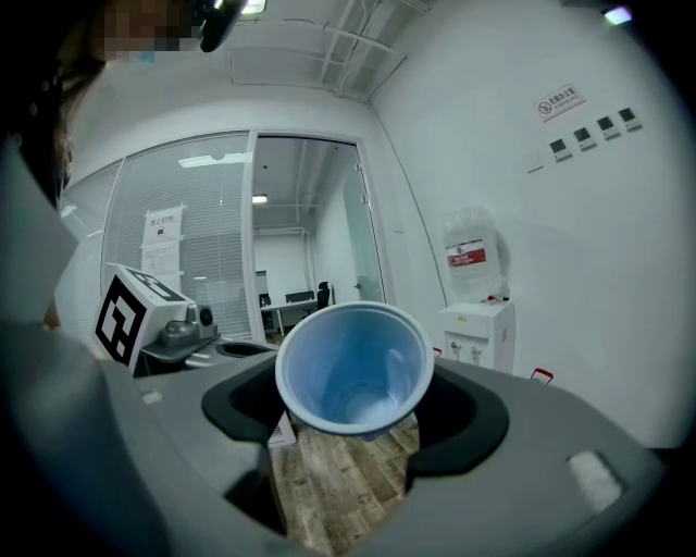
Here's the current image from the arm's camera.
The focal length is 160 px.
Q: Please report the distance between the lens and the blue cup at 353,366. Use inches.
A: approx. 3.9 inches
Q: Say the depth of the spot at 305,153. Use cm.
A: approx. 236.7 centimetres
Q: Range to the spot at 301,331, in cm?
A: approx. 8.3 centimetres
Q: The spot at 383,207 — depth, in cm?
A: approx. 124.1 centimetres
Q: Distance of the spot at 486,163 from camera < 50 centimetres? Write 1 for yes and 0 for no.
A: 0
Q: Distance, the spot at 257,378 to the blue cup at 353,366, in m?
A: approx. 0.061 metres
